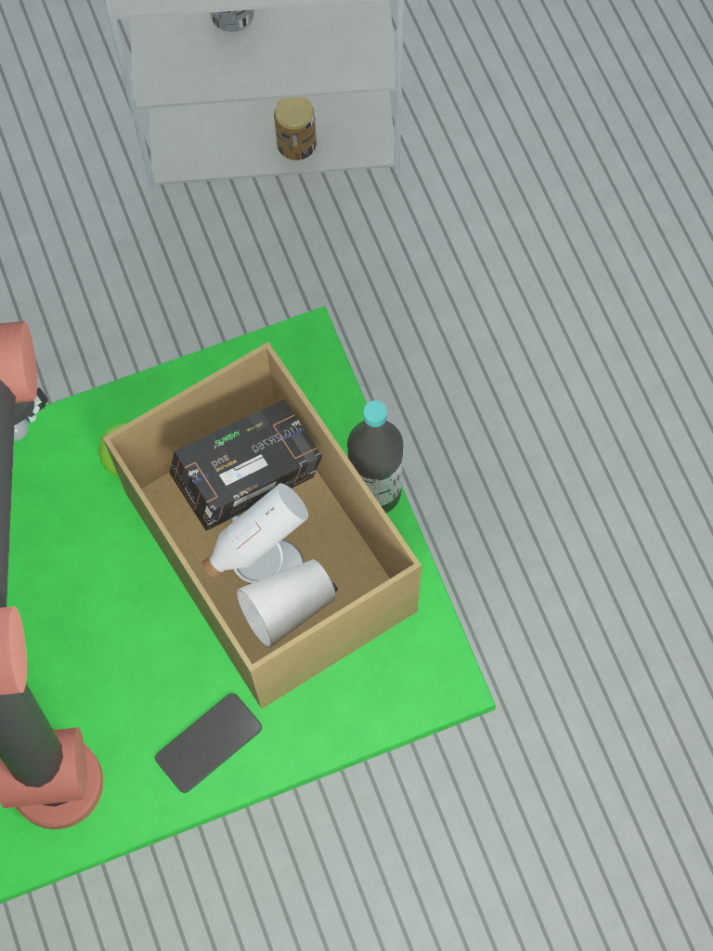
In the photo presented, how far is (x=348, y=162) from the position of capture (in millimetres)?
3521

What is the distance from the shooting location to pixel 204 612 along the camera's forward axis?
2.269 m

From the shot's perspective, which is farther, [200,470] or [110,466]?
[110,466]

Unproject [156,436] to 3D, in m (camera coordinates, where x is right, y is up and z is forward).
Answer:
(-0.277, 0.055, 2.287)

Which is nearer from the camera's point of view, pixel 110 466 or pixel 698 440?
pixel 110 466

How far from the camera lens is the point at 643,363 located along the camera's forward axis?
3.359 meters

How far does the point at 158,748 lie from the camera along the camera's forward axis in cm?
228.3

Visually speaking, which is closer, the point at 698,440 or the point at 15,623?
the point at 15,623

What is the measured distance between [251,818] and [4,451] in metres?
1.349

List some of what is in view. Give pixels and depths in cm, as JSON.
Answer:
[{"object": "cup", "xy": [285, 601], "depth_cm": 217.8}, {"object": "bottle", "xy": [378, 454], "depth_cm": 220.3}]

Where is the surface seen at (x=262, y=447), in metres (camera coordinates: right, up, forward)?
(-0.128, 0.038, 2.241)

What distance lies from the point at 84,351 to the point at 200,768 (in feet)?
4.397

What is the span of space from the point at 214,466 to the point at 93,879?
1132mm

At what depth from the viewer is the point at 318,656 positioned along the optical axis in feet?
7.325

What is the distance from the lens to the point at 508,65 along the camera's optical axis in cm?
361.2

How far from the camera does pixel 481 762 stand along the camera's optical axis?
3.079m

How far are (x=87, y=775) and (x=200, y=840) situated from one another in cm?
84.4

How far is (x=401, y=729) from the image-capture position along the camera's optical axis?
2.289 metres
